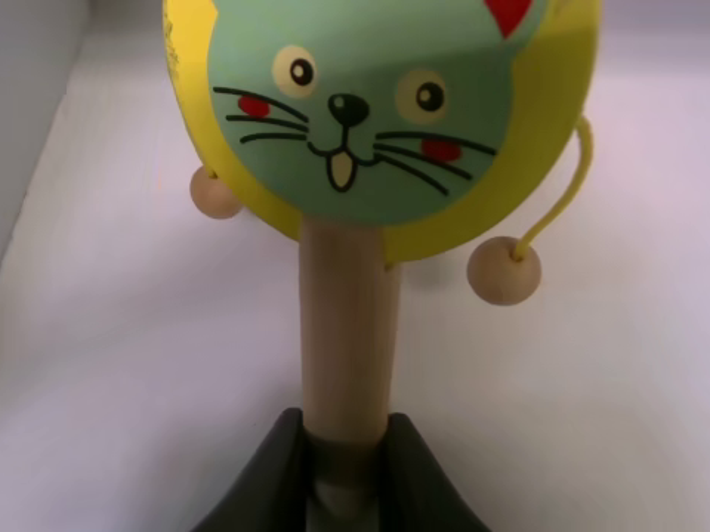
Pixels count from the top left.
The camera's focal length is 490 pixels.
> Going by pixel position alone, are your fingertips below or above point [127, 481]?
above
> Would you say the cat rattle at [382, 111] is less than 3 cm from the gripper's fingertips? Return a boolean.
false
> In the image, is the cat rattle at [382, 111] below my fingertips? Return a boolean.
false
